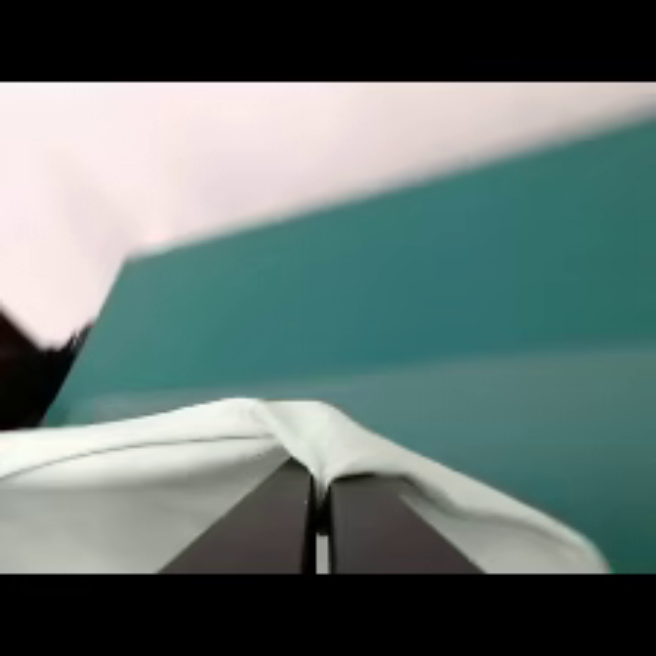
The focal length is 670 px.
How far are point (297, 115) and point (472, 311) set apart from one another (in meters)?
0.482

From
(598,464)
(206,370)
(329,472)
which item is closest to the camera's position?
(329,472)

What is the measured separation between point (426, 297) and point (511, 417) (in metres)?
0.219

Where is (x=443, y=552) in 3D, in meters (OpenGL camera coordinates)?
(0.026, -0.030, -0.108)

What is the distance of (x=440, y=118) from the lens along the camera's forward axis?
40.20 inches

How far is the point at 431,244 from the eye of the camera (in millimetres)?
912

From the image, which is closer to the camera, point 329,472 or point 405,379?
point 329,472

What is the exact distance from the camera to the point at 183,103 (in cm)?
112.4

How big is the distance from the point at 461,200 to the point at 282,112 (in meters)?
0.341

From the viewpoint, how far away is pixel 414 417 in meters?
0.760

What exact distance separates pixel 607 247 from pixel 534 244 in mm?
85

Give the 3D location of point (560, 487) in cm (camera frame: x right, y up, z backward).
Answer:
(25.8, -11.5, -62.9)

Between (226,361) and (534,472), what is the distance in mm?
480

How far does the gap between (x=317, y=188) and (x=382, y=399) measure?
519 mm

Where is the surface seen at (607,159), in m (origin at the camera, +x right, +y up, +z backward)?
(0.399, 0.253, -0.833)

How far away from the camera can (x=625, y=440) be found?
62.8cm

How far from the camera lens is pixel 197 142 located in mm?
1173

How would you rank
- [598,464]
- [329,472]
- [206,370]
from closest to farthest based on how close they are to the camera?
[329,472] → [598,464] → [206,370]

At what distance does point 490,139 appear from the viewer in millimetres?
1022

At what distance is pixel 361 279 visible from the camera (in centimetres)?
94.3

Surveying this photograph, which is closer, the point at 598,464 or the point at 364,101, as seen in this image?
the point at 598,464

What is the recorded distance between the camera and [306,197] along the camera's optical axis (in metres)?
1.199

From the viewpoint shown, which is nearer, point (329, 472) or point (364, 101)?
point (329, 472)
